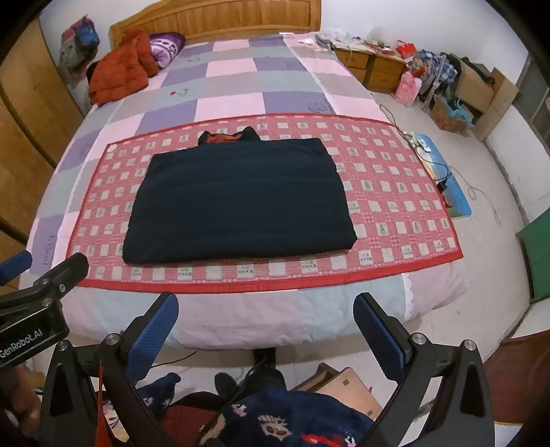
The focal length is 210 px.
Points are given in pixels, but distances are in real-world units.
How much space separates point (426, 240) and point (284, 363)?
0.769 metres

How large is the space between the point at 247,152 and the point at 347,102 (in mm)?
665

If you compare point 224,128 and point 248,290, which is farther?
point 224,128

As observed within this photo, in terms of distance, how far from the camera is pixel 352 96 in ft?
3.042

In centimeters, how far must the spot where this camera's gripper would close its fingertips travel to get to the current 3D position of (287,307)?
37.5

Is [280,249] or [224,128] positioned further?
[224,128]

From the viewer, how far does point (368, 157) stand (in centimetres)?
70.3

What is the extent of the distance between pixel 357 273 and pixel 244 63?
1433 millimetres

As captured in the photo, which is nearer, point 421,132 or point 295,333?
point 295,333

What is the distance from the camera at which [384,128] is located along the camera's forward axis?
2.669ft

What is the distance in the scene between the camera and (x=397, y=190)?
639mm

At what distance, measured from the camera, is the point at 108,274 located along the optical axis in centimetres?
49.7

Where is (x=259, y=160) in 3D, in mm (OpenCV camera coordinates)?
(-31, -222, 637)

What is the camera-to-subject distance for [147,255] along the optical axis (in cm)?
51.0

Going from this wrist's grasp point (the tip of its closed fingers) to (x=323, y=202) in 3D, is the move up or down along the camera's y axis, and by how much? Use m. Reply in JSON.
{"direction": "up", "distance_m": 0.118}

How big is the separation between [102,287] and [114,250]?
0.126m

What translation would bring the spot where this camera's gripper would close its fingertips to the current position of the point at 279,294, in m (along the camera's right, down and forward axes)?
(0.023, 0.113, 0.355)

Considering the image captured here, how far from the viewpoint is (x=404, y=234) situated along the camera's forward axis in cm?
56.6

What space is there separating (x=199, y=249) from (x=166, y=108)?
871mm

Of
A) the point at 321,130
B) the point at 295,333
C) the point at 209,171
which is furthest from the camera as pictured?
the point at 321,130

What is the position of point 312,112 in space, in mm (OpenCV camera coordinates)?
(196, -533, 828)

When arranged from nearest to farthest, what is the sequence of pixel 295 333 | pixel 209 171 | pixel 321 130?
pixel 295 333 < pixel 209 171 < pixel 321 130

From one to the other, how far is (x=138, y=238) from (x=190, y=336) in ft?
1.032

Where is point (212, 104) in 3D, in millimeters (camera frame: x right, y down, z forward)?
(-275, -613, 864)

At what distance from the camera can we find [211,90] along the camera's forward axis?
929 millimetres

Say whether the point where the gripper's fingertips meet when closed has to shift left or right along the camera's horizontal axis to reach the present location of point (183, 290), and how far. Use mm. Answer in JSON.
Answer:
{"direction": "left", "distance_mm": 218}

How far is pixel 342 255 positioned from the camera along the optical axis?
530 millimetres
